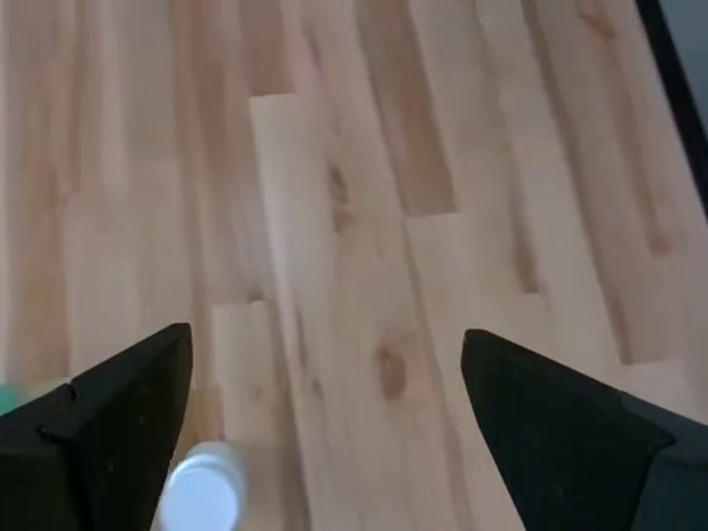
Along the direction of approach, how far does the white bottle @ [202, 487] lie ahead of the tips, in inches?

That'd be 3 in.

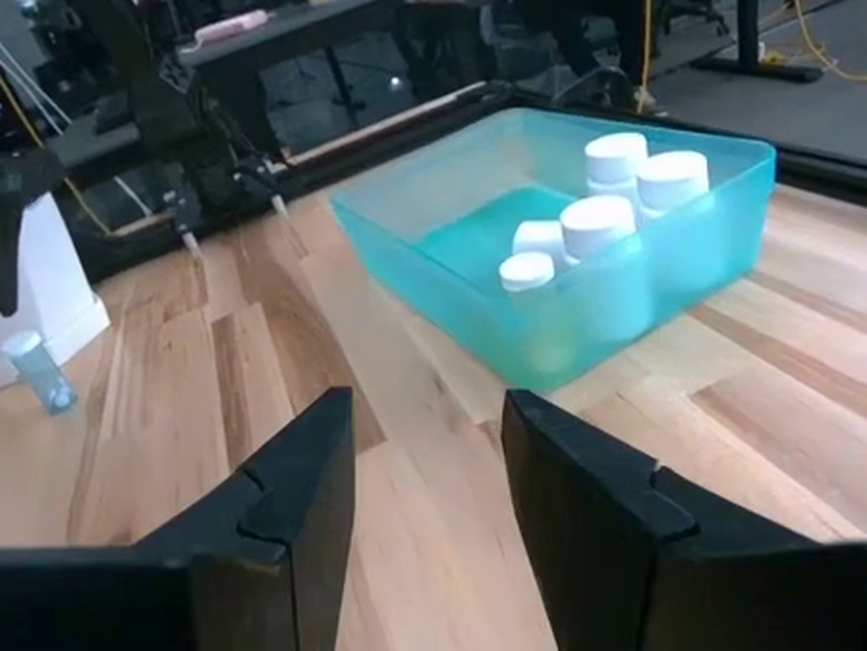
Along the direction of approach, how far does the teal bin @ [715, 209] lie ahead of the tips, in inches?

That'd be 9 in.

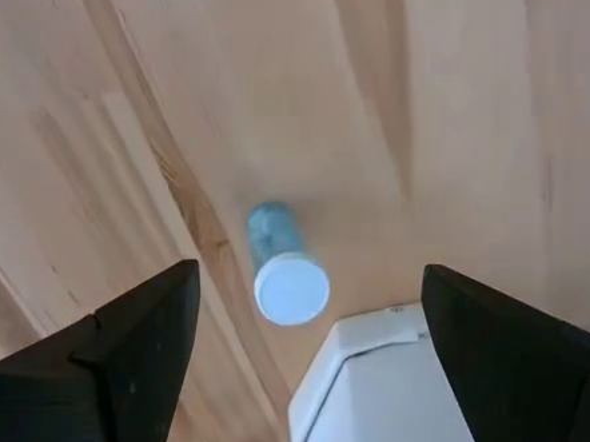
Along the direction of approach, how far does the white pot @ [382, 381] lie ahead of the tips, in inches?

That'd be 3 in.

